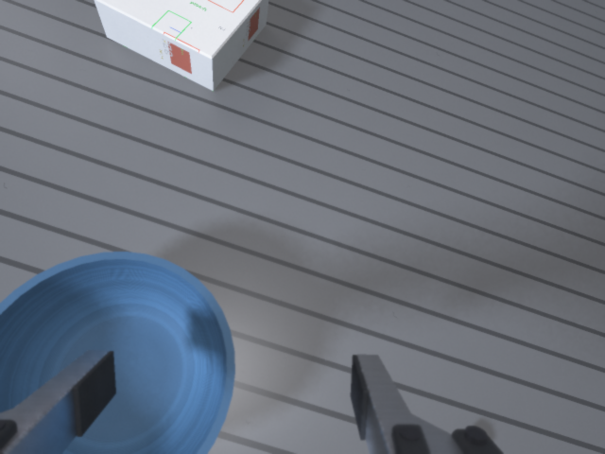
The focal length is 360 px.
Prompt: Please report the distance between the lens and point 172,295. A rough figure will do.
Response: 15 centimeters

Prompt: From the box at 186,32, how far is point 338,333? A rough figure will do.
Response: 17 centimeters

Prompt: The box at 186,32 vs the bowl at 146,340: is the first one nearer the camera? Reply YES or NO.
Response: NO

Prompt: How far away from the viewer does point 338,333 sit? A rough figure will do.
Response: 17 centimeters

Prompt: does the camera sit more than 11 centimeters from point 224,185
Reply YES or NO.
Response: YES

